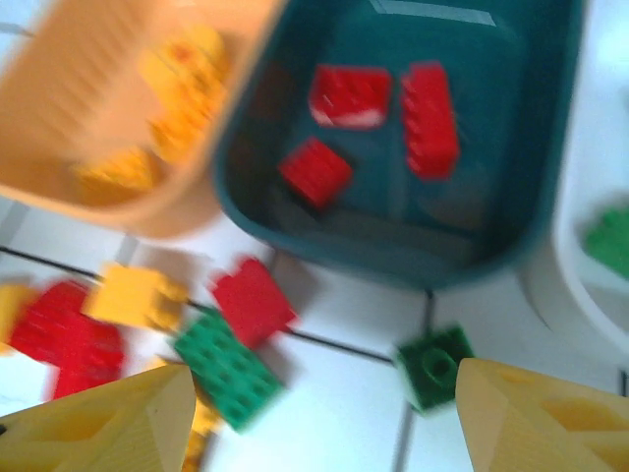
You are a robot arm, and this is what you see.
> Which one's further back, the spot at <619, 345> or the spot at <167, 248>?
The spot at <167, 248>
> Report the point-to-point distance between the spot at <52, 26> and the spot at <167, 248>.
175 millimeters
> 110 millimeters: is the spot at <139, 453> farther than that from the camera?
Nope
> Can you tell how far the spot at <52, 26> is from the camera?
267 millimeters
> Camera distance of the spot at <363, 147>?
262 millimeters
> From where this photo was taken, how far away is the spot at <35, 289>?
258 millimeters
